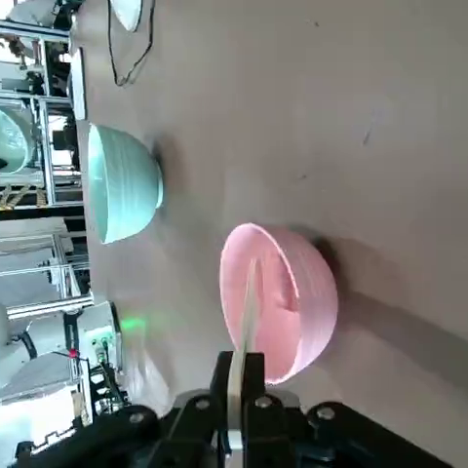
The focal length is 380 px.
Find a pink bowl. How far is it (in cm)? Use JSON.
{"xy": [285, 317], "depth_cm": 32.0}
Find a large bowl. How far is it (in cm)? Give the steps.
Pixel: (124, 173)
Edges: (124, 133), (127, 236)
Size in the image = sqrt((127 - 124)**2 + (236 - 133)**2) = 103 px
Real size ~ 16.4 cm
Depth = focal length * real size / size in the image = 380 * 16.4 / 103 = 60.5 cm
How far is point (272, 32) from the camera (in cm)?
32.8
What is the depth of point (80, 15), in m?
1.223
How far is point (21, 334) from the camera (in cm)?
105.8
